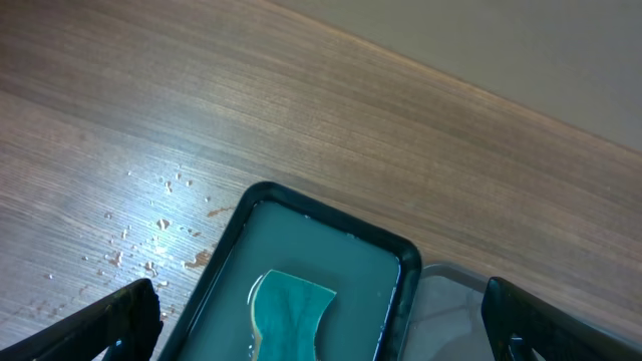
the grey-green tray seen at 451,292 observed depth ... 34.6 centimeters
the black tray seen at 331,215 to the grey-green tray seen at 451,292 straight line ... 15.5 centimeters
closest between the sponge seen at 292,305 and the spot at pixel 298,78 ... the sponge seen at 292,305
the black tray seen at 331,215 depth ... 33.4 centimeters
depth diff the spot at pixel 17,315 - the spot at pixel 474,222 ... -9.8 centimeters
